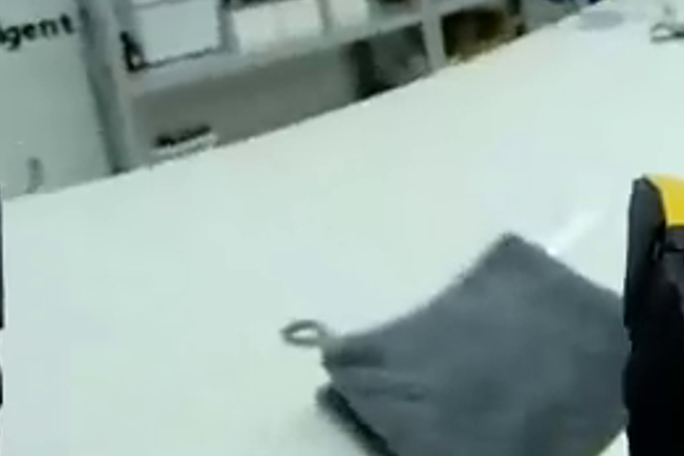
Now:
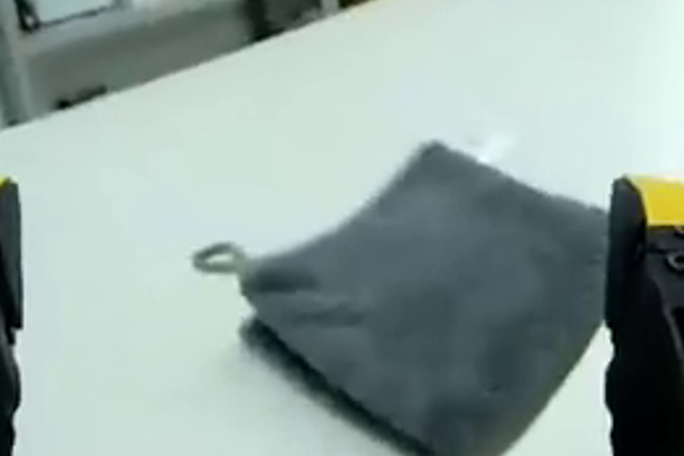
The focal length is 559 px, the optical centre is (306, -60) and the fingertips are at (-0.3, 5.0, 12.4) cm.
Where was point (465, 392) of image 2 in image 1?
out of view
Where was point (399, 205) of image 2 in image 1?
[478, 289]
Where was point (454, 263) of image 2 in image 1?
[513, 354]
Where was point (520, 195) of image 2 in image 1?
[580, 290]
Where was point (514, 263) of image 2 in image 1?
[564, 357]
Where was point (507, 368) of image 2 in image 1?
[542, 451]
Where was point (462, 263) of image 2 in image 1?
[519, 355]
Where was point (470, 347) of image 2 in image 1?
[512, 427]
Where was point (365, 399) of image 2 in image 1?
out of view
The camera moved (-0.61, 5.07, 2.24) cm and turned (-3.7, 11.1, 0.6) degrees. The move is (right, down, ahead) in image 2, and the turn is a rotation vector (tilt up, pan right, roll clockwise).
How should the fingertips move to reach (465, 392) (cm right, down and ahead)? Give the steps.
Same point in image 1: out of view, so can't triangulate
Estimated depth ≈ 17.7 cm
Right of the camera ≈ 7.0 cm
Down from the camera ≈ 19.8 cm
Offset = (right, down, depth) - fingertips = (7.0, 19.8, 17.7) - (-0.3, 5.0, 12.4) = (7.3, 14.8, 5.3) cm
If I closed now, would that point be between the fingertips? no
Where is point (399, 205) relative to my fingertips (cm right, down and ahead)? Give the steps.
Same point in image 1: (478, 289)
Lens distortion: too large to triangulate
Estimated depth ≈ 32.1 cm
Right of the camera ≈ 5.9 cm
Down from the camera ≈ 16.7 cm
Offset = (right, down, depth) - fingertips = (5.9, 16.7, 32.1) - (-0.3, 5.0, 12.4) = (6.2, 11.7, 19.7) cm
If I closed now, would that point be between the fingertips? no
